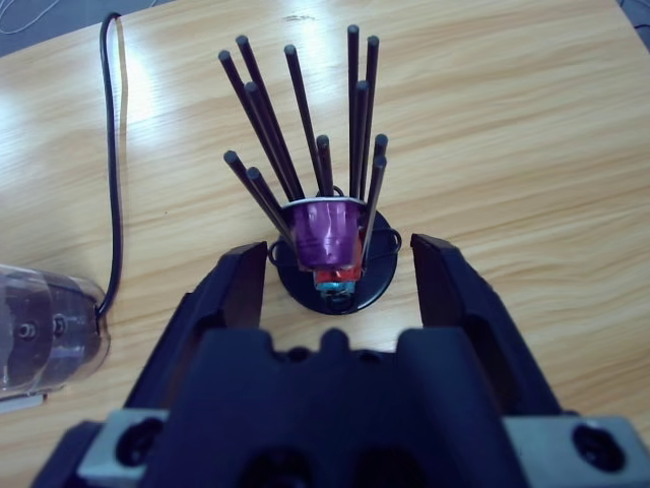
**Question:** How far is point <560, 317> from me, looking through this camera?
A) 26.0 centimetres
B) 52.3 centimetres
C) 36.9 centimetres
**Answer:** A

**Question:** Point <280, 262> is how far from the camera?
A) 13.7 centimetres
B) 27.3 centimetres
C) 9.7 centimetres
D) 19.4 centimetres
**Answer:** B

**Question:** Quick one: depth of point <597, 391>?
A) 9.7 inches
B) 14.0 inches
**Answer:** A

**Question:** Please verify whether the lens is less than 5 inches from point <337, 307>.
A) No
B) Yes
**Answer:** A

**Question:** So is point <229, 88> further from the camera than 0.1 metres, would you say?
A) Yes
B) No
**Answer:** A

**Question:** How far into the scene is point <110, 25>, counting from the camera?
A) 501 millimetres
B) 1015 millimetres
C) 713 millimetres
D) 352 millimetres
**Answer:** D

